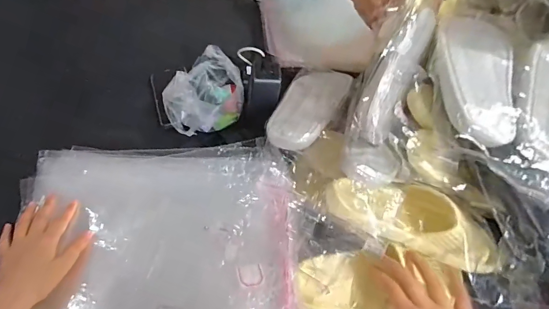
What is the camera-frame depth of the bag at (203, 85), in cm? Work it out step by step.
Edge pixels: (208, 45), (208, 133)
Real span parallel to the image plane ≈ 16.5 cm
Span in the image = 133 - 45 = 88 px
Focal length ≈ 350 px
Depth = focal length · real span / span in the image = 350 · 16.5 / 88 = 65.6 cm
